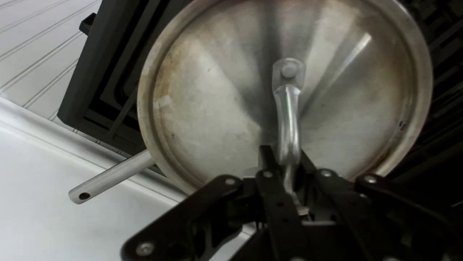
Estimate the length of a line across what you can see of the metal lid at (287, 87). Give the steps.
True span ≈ 17.6 cm
Opposite edges: (137, 101), (431, 75)
Span in the image = √((431 - 137)² + (101 - 75)²) = 295 px
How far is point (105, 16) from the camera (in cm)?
29.6
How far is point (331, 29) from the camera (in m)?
0.14
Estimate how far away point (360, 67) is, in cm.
15.2
